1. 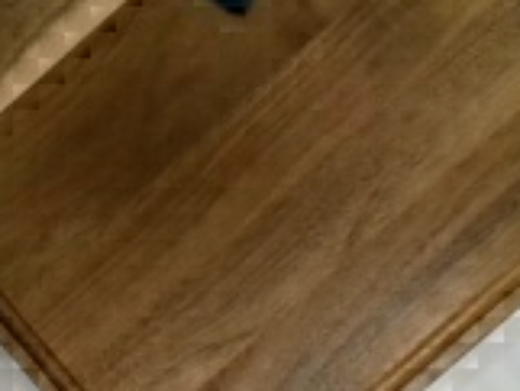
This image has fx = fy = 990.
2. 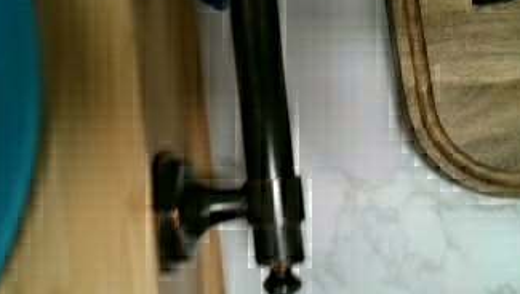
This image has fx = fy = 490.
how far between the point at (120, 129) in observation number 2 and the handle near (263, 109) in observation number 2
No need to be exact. 6 cm
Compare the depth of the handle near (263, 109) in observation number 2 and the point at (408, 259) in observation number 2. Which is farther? the point at (408, 259) in observation number 2
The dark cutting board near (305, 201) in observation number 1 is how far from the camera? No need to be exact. 45 cm
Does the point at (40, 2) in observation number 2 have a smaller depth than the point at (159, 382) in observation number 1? yes
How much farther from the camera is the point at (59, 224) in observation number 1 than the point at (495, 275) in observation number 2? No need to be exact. 17 cm
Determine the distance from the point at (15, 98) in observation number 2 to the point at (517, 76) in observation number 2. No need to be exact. 25 cm
